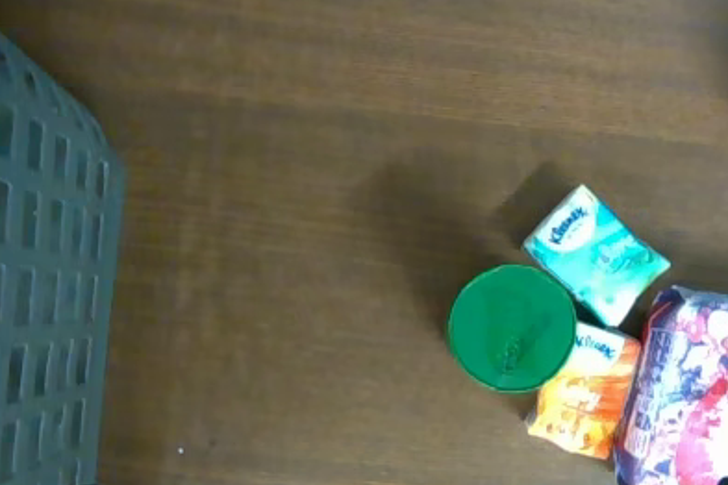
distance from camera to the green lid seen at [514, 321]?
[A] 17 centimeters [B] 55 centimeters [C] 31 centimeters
[C] 31 centimeters
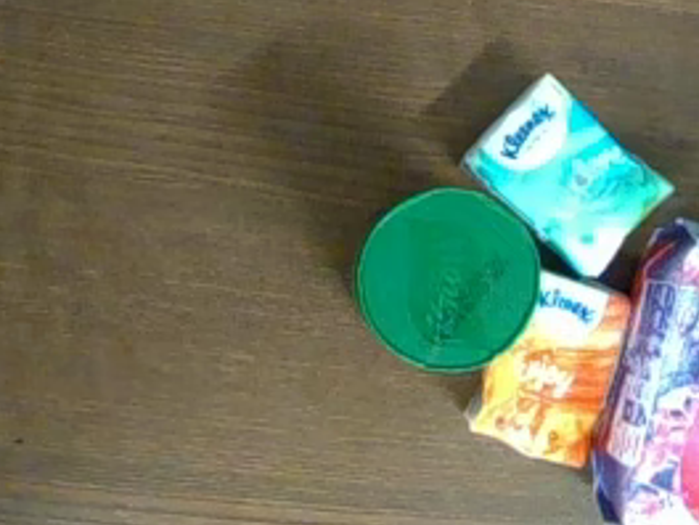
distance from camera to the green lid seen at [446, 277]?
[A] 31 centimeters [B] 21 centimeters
[A] 31 centimeters
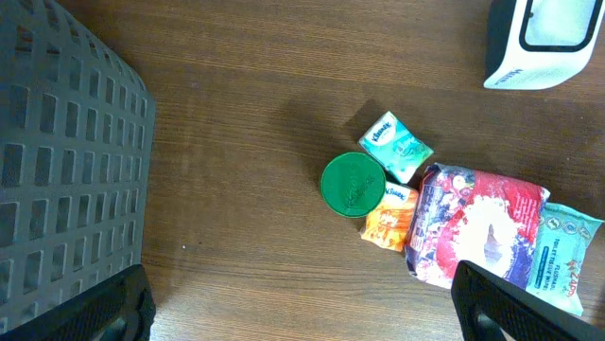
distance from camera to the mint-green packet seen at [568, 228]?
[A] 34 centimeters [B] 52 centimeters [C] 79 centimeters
[A] 34 centimeters
